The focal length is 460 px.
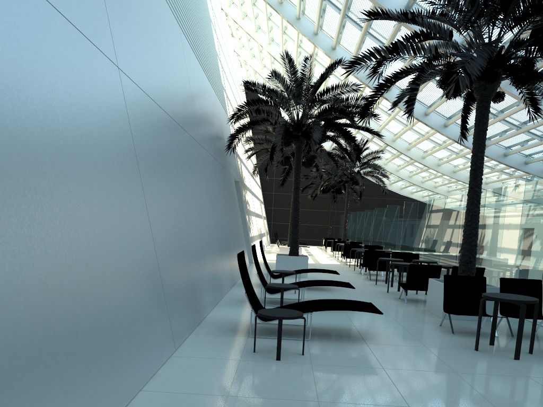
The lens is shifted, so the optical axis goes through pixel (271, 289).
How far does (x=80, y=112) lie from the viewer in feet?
12.8

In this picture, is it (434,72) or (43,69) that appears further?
(434,72)

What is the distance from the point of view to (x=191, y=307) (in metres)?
6.75

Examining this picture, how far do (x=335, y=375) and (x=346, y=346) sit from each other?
1292 millimetres

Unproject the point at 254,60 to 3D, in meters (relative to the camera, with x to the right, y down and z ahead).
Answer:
(-1.12, -15.41, 31.05)

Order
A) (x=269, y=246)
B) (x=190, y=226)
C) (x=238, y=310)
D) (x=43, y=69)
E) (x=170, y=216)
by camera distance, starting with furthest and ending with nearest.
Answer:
(x=269, y=246) → (x=238, y=310) → (x=190, y=226) → (x=170, y=216) → (x=43, y=69)

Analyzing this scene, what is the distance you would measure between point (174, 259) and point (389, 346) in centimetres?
314

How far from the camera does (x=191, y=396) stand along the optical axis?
4155 millimetres

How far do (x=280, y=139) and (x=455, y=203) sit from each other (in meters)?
5.21

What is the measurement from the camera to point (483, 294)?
6.30 meters

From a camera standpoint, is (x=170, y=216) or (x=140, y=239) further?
(x=170, y=216)

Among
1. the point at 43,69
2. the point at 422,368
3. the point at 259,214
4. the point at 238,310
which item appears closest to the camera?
the point at 43,69

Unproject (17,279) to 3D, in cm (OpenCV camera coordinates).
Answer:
(-145, -6, 263)

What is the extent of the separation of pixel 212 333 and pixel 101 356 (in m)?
3.07

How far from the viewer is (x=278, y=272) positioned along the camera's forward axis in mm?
10507

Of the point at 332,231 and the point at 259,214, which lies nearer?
the point at 259,214

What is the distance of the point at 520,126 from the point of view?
54.9 ft

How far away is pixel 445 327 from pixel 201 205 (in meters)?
4.98

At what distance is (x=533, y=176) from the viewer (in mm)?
8153

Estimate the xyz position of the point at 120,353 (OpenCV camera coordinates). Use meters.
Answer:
(-1.28, 0.54, 3.91)

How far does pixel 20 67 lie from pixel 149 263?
7.86 feet

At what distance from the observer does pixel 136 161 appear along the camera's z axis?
5.22 m

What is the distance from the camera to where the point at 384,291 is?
475 inches
